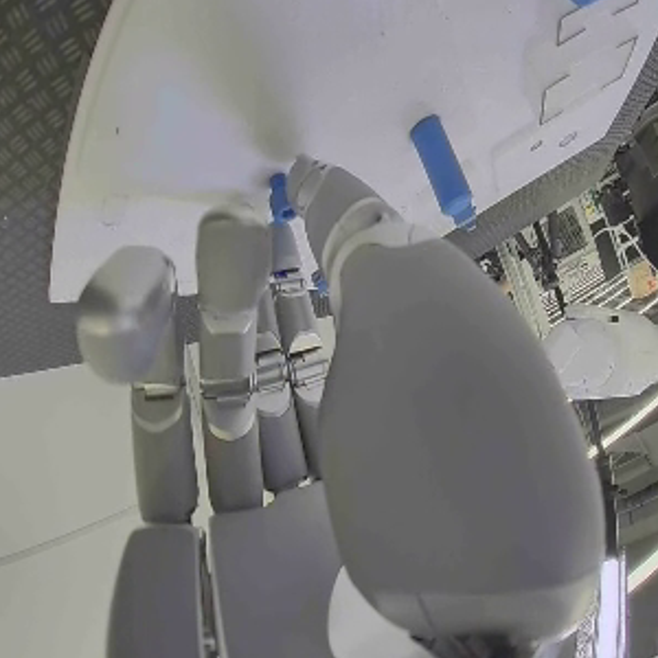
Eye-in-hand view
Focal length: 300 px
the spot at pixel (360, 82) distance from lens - 10.4cm.
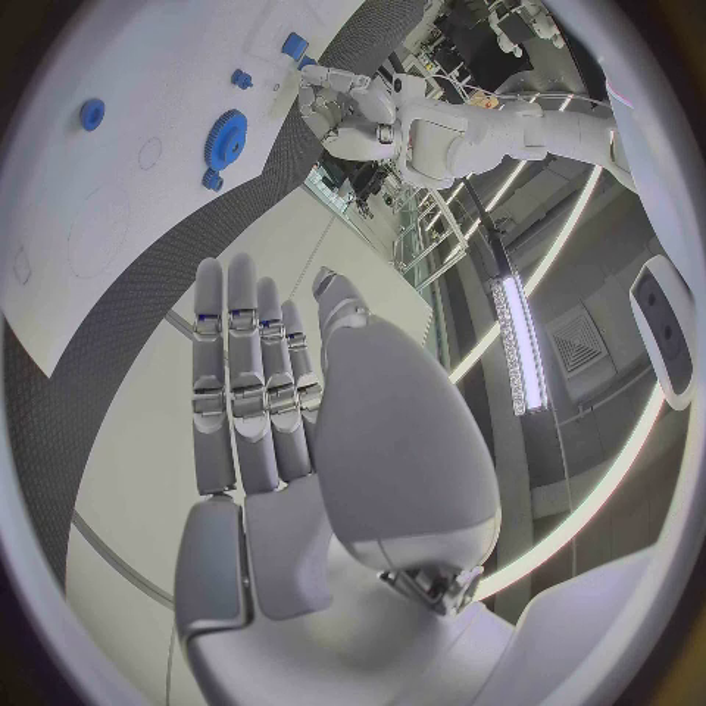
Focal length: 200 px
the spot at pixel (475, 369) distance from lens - 183.2cm.
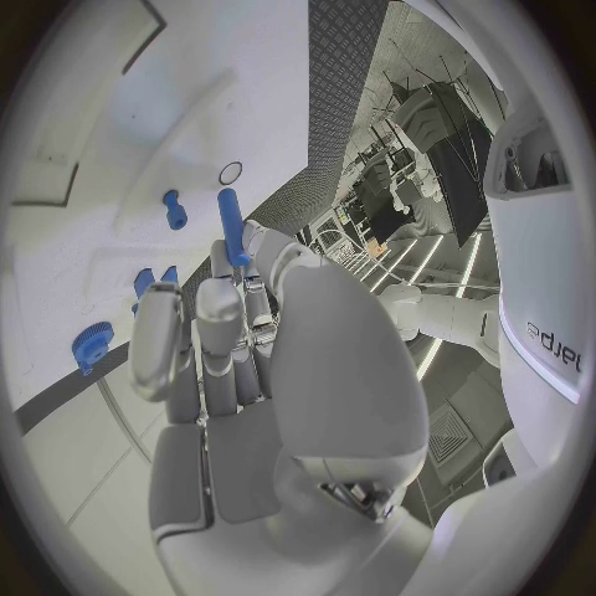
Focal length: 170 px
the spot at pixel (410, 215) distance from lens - 256.6cm.
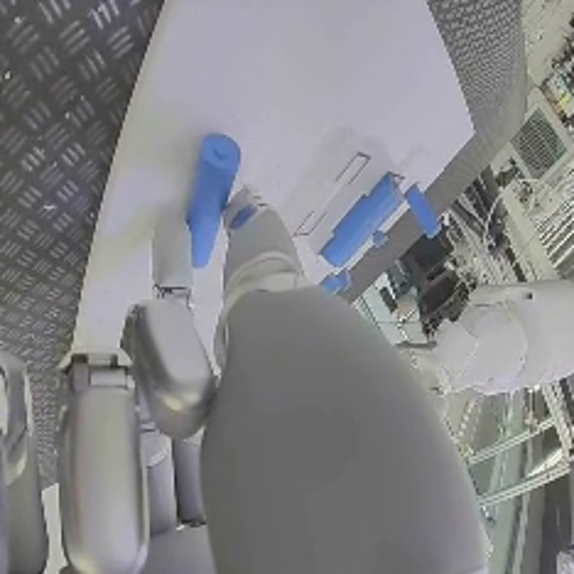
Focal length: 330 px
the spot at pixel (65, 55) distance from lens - 6.1cm.
